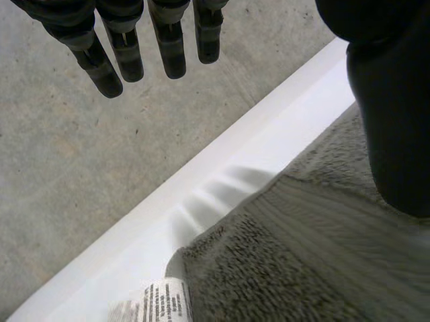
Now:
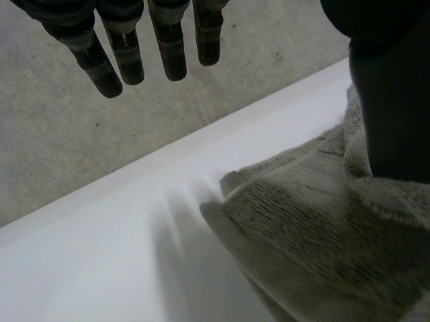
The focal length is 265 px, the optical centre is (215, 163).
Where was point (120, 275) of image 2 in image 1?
out of view
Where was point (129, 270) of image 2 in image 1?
out of view
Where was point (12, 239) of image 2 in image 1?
out of view
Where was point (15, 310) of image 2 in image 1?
out of view
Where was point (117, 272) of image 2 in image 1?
out of view
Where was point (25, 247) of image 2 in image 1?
out of view
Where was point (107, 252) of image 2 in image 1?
out of view
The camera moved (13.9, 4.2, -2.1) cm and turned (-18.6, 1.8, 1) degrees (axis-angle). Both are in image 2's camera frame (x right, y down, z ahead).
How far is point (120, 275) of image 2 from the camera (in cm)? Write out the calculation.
In image 1: out of view, so can't triangulate
Estimated depth ≈ 21.7 cm
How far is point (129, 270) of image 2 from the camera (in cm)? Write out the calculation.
In image 1: out of view, so can't triangulate
Estimated depth ≈ 21.7 cm
